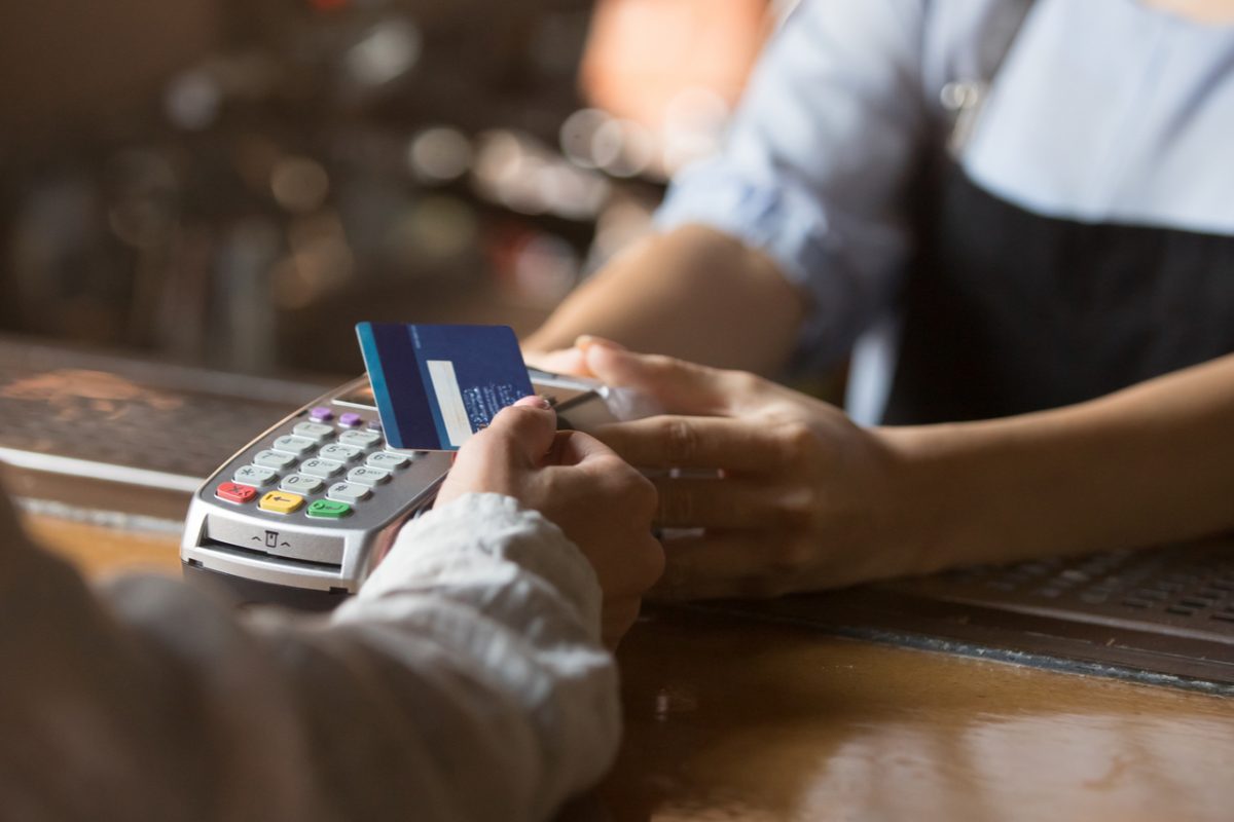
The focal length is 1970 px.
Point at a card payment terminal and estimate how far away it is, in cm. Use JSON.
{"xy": [328, 498], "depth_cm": 63.9}
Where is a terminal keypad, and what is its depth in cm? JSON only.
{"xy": [316, 469], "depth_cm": 66.2}
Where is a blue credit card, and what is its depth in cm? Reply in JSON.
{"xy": [440, 380], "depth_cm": 68.3}
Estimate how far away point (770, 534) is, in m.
0.720
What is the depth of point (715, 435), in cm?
71.2
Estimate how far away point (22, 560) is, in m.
0.491
